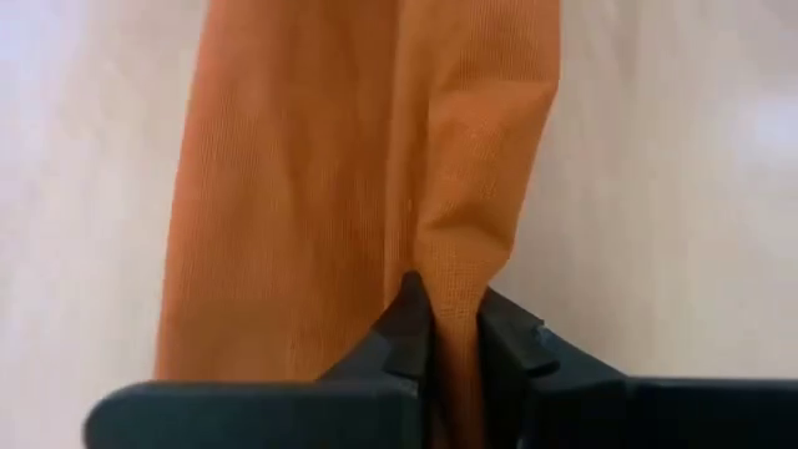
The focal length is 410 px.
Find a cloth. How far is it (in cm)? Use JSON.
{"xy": [369, 105], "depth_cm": 11.9}
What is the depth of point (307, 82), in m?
0.119
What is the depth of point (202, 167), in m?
0.112
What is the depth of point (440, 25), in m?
0.109
